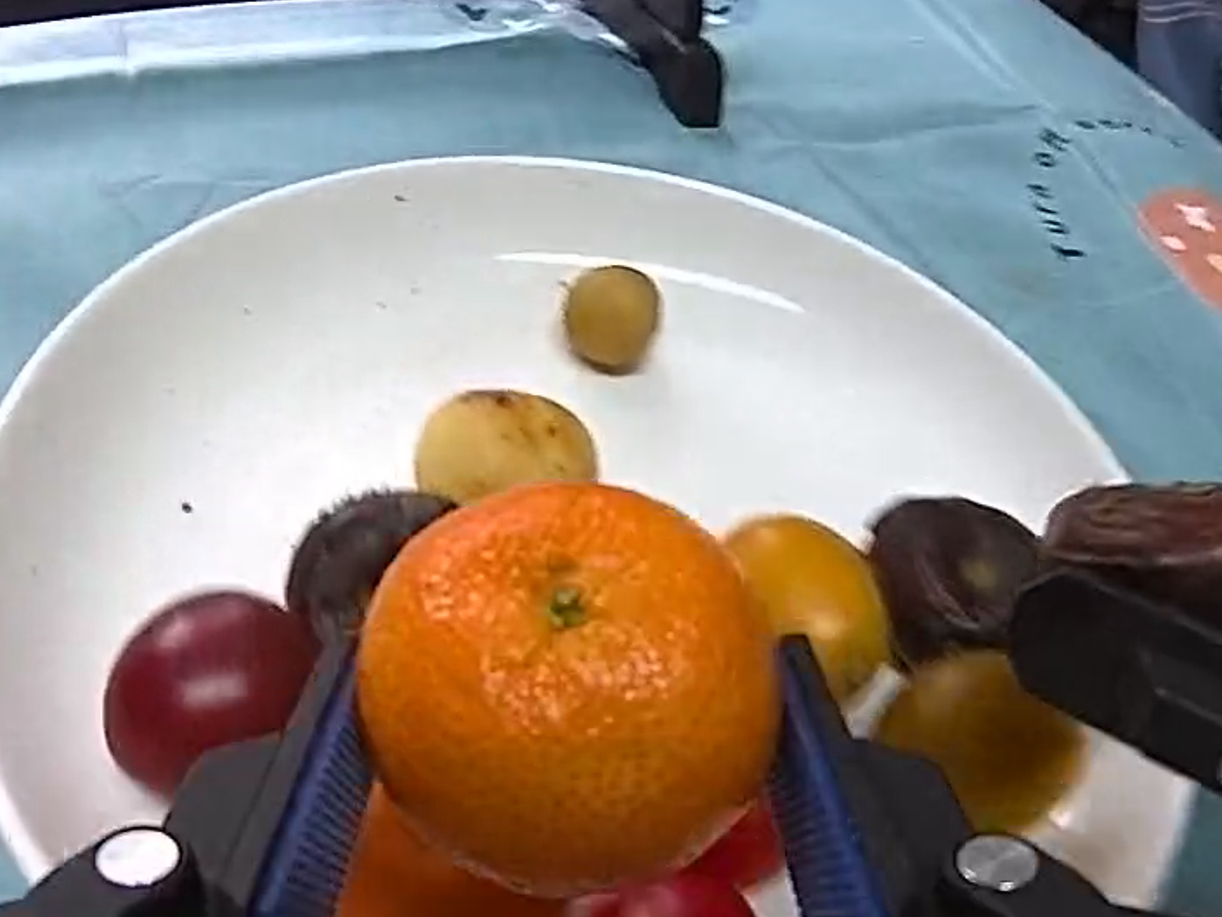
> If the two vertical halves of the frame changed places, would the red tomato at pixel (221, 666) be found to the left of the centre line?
no
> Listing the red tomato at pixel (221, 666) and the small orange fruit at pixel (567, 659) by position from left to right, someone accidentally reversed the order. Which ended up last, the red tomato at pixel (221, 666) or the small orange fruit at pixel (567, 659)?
the red tomato
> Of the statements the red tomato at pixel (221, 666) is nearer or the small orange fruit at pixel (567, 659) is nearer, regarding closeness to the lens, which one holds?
the small orange fruit is nearer
